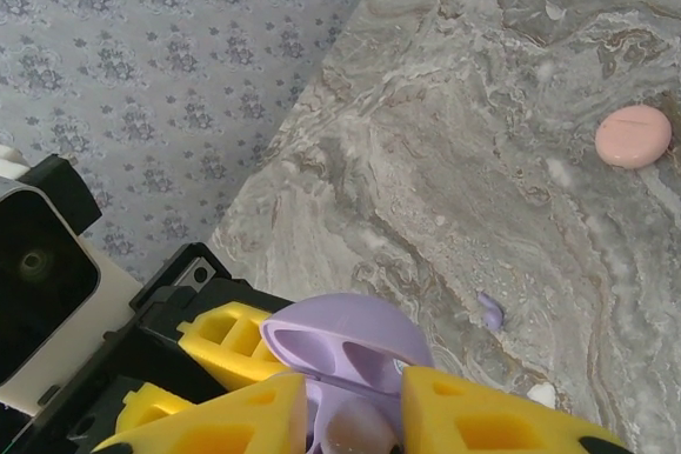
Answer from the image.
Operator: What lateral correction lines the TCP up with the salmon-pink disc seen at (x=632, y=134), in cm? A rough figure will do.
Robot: right by 21
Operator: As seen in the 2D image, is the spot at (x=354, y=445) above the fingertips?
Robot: no
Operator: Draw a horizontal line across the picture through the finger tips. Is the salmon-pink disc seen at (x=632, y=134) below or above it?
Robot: above
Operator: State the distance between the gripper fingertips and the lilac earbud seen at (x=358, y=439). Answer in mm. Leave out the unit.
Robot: 12
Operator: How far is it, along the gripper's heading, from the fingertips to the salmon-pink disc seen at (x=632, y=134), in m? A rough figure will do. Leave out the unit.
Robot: 0.26
